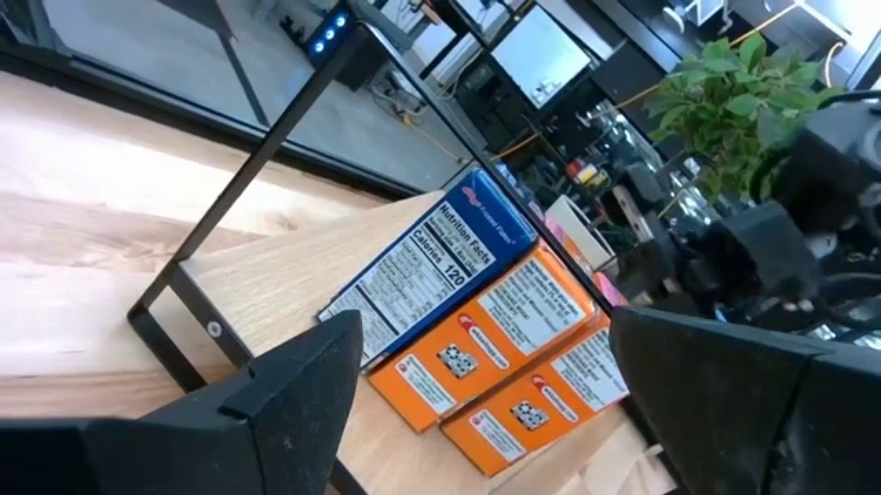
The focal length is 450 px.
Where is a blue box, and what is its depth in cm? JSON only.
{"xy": [472, 235], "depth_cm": 19.3}
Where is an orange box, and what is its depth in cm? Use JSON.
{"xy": [533, 307], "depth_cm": 19.5}
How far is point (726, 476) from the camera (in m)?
0.068
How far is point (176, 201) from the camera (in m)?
0.310
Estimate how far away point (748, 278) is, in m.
0.285
